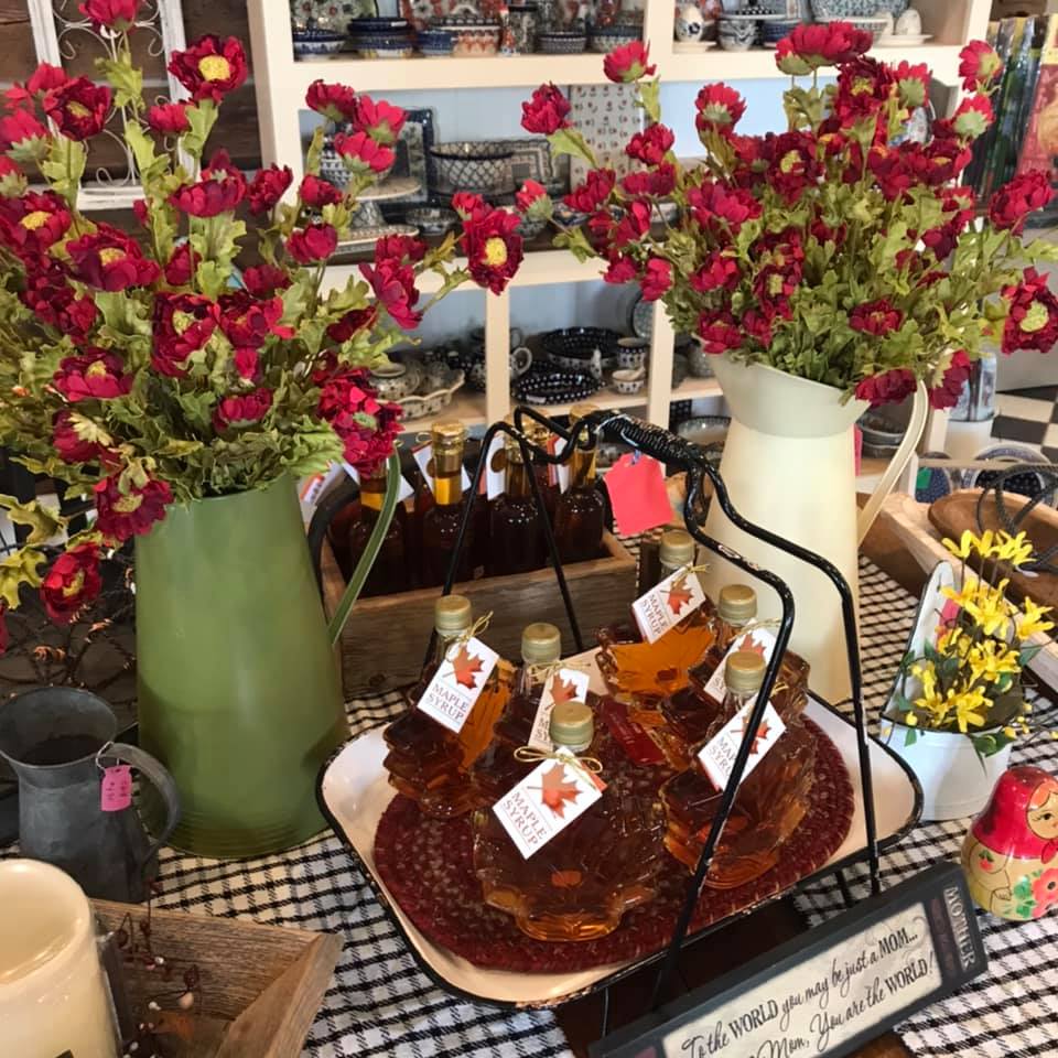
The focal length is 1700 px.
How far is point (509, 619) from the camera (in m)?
1.41
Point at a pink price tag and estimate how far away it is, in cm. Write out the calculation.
Pixel: (638, 494)
Edges: (629, 452), (646, 531)
Size in the image = sqrt((646 - 629)^2 + (531 - 452)^2) = 81 px
Real size ≈ 6.0 cm
Depth = focal length * real size / size in the image = 1700 * 6.0 / 81 = 125.9 cm
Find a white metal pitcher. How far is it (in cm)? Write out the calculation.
Pixel: (799, 499)
Edges: (786, 374), (826, 698)
Size in the image = sqrt((826 - 786)^2 + (698 - 374)^2) = 326 px
Real size ≈ 24.6 cm
Depth = focal length * real size / size in the image = 1700 * 24.6 / 326 = 128.3 cm
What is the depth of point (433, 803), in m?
1.20
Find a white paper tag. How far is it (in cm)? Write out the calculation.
Pixel: (546, 803)
Edges: (507, 832), (587, 774)
Size in the image = sqrt((587 - 507)^2 + (832 - 774)^2) = 99 px
Real size ≈ 6.2 cm
Depth = focal length * real size / size in the image = 1700 * 6.2 / 99 = 106.5 cm
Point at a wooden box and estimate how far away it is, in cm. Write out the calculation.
Pixel: (508, 600)
Edges: (343, 641), (634, 584)
Size in the image = sqrt((634 - 343)^2 + (641 - 584)^2) = 297 px
Real size ≈ 24.4 cm
Depth = focal length * real size / size in the image = 1700 * 24.4 / 297 = 139.7 cm
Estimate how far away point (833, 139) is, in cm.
118.8
